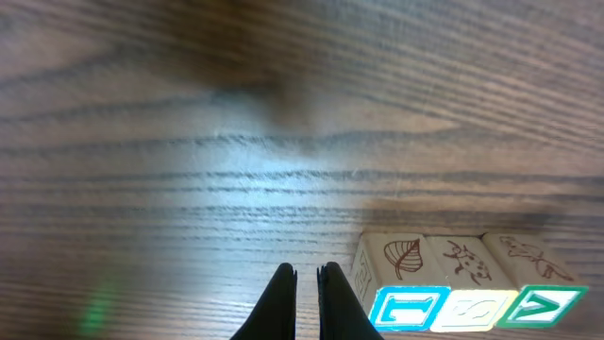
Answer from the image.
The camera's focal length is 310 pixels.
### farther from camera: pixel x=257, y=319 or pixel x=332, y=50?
pixel x=332, y=50

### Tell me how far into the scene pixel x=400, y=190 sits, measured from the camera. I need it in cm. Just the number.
12.8

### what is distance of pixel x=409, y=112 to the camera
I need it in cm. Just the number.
11.0

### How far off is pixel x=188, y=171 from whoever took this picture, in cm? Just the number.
11.7

